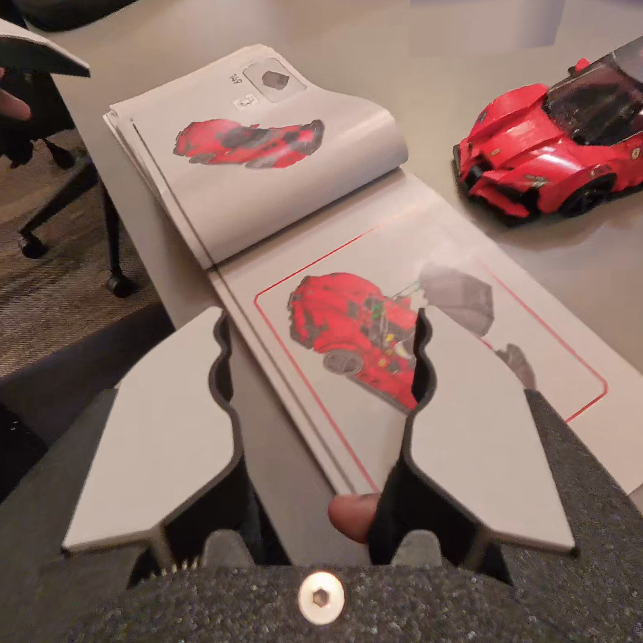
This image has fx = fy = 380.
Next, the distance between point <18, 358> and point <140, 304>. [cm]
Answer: About 36.0 cm.
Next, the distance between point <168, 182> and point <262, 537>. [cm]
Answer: About 19.3 cm.
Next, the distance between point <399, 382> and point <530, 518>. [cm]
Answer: About 9.9 cm.
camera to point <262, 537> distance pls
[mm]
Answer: The camera is 145 mm from point <262, 537>.
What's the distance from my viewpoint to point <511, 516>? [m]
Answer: About 0.062 m.
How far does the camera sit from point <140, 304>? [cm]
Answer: Around 110.2 cm.
